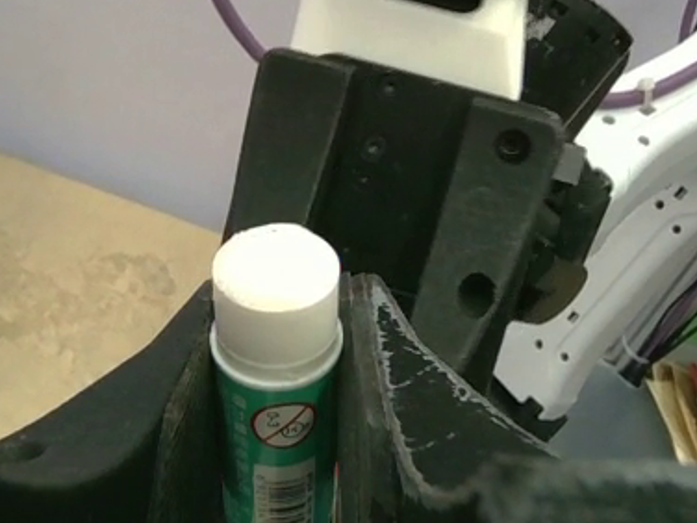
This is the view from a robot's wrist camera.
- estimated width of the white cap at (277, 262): 0.016 m
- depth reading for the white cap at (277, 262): 0.109 m
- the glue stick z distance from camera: 0.105 m
